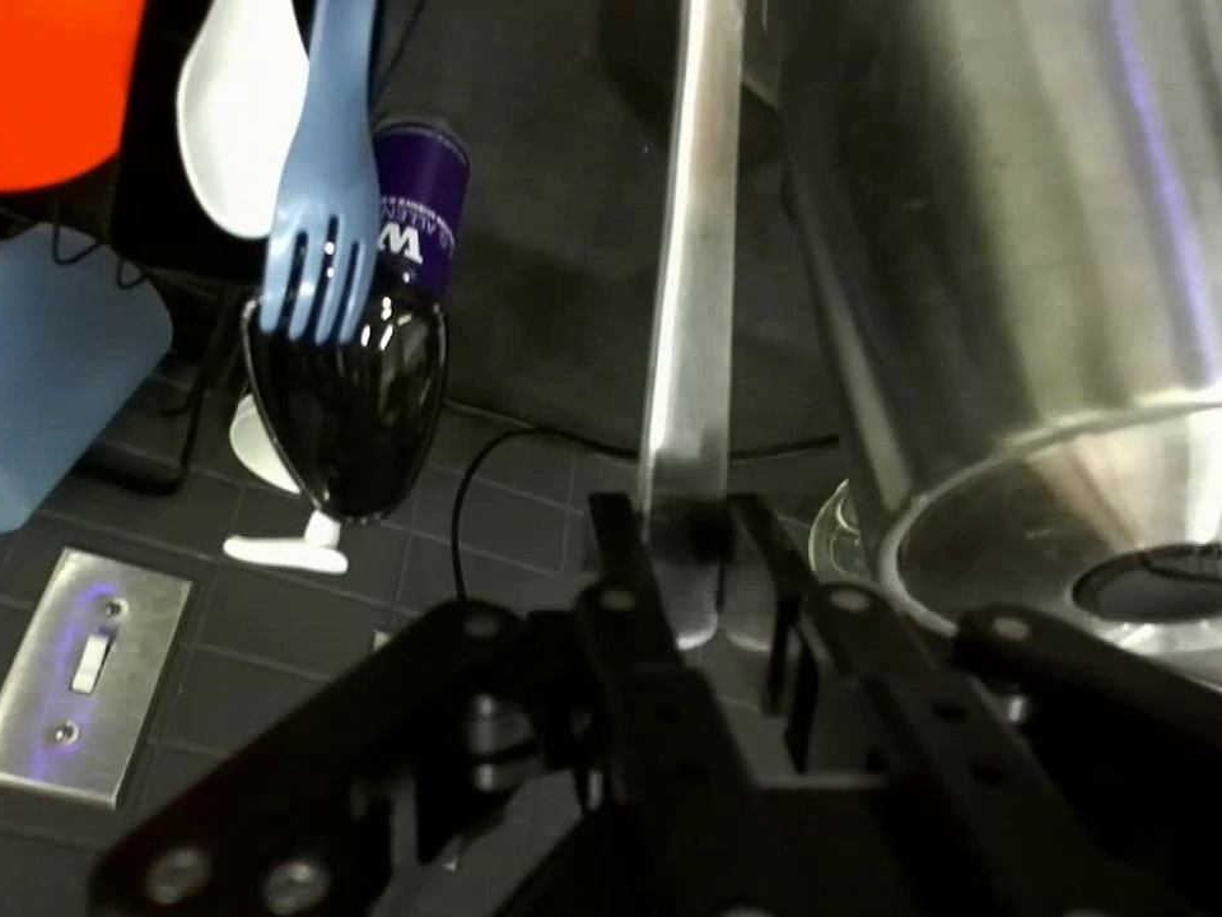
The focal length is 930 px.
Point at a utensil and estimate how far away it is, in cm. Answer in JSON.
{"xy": [238, 103], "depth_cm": 22.2}
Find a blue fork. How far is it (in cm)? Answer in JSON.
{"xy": [323, 233], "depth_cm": 22.7}
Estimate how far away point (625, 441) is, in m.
0.60
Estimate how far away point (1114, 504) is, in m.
0.18
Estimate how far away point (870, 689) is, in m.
0.10
